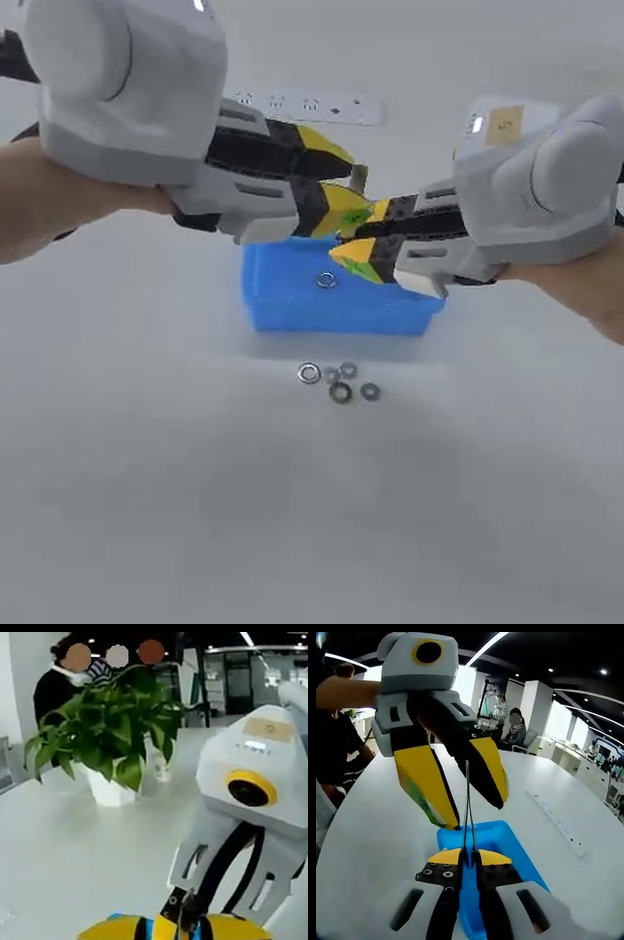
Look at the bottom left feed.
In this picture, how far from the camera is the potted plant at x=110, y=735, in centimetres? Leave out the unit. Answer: 54.7
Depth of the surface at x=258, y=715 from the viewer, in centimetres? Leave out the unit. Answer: 12.7
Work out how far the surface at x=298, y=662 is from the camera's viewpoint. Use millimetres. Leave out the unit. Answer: 4629
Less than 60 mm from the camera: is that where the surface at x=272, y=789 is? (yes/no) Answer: No.
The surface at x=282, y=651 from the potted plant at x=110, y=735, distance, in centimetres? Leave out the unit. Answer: 577.9
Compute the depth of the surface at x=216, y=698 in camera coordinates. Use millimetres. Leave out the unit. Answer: 5665
